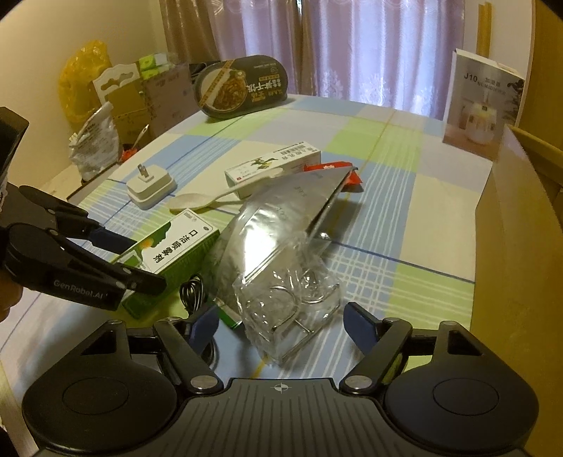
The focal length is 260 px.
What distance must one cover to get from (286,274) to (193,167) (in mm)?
284

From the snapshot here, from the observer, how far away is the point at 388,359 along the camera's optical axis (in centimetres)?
6.7

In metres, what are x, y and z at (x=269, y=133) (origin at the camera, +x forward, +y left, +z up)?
(0.423, 0.018, 0.190)

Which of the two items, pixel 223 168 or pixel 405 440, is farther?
pixel 223 168

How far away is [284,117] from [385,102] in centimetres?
91.8

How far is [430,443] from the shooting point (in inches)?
1.33

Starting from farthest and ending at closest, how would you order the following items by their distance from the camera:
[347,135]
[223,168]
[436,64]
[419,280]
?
[436,64], [347,135], [223,168], [419,280]

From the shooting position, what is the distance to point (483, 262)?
0.631ft

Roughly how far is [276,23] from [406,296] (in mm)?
1354

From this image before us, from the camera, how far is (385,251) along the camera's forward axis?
9.43 inches

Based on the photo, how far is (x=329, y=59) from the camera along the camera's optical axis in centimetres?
102.6

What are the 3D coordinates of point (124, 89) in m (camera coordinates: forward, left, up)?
(0.826, 0.653, 0.654)

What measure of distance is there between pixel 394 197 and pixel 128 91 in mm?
1099

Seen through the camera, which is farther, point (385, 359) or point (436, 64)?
point (436, 64)

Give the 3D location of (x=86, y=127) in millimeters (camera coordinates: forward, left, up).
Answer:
(753, 760, 463)

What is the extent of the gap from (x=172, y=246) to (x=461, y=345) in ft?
0.722

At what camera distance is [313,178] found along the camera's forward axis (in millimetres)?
238

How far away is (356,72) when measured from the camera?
3.431 ft

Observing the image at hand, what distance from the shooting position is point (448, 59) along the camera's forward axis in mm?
783

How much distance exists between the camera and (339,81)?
3.631 feet

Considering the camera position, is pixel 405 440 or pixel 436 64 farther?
pixel 436 64

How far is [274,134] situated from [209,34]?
1.247m

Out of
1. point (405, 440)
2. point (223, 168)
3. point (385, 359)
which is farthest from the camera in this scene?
point (223, 168)
